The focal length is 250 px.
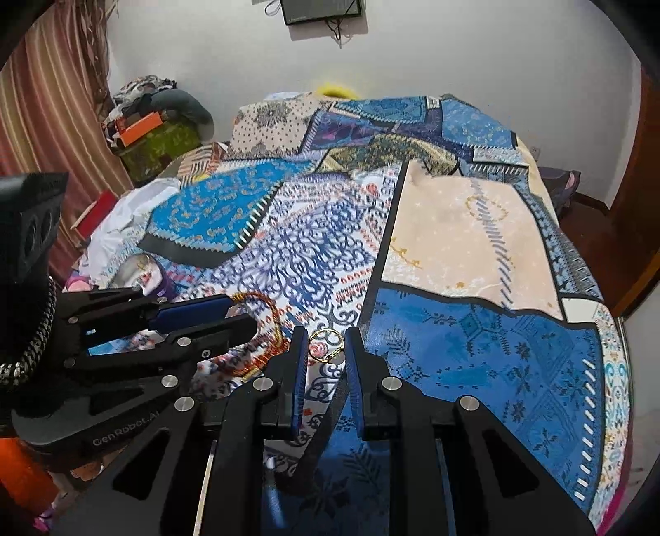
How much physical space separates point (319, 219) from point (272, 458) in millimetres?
178

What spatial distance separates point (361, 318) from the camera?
0.154 metres

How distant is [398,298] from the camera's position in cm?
15.9

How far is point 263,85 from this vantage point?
1.213 meters

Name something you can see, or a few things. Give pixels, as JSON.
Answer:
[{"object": "gold ring", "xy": [326, 344]}, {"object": "curtain", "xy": [53, 123]}]

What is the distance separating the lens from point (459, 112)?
519mm

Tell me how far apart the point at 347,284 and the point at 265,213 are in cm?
18.0

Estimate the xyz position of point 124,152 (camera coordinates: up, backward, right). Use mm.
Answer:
(805, -1182, -1320)

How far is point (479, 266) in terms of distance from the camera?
17.5cm

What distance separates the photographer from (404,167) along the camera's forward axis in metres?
0.266

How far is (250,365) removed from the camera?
14.2 centimetres

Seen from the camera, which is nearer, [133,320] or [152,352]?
[152,352]

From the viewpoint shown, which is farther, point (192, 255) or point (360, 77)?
point (360, 77)

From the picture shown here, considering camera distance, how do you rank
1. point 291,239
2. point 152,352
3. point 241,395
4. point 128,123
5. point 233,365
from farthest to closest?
point 128,123 → point 291,239 → point 233,365 → point 152,352 → point 241,395

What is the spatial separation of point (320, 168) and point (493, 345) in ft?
1.231

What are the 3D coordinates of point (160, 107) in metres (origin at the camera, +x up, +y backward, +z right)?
(1.031, -1.097, -1.003)

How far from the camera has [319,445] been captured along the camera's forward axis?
9.5 cm

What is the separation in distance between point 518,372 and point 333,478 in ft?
0.392
